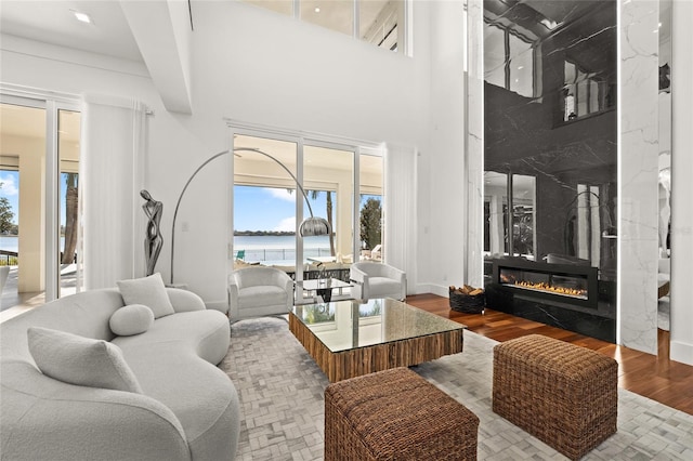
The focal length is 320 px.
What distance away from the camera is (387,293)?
14.8ft

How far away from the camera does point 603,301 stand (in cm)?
343

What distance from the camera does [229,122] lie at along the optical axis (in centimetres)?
447

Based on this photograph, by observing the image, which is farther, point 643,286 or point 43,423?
point 643,286

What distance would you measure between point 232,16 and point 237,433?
5.14 m

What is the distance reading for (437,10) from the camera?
5930 millimetres

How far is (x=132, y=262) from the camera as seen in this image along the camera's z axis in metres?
3.82

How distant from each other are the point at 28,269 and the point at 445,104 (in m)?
6.37

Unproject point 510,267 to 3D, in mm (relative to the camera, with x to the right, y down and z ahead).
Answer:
(2355, 536, 4555)

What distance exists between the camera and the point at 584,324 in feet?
11.7

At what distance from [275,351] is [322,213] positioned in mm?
2727

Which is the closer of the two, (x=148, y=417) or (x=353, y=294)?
(x=148, y=417)

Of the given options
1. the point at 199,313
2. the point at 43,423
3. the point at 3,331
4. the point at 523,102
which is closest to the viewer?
the point at 43,423

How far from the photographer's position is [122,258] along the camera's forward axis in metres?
3.79

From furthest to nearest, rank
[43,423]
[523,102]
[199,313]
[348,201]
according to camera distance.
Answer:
[348,201]
[523,102]
[199,313]
[43,423]

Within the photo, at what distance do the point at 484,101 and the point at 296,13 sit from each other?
330cm

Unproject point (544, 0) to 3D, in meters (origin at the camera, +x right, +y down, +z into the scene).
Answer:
(2.59, -3.02, 4.16)

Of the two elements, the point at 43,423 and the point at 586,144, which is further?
the point at 586,144

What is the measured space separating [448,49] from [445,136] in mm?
1554

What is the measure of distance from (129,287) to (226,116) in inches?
110

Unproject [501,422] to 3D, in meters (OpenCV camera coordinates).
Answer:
(0.94, 1.17, 1.93)

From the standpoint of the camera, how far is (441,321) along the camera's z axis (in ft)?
9.07

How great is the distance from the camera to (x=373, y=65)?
5.56 m
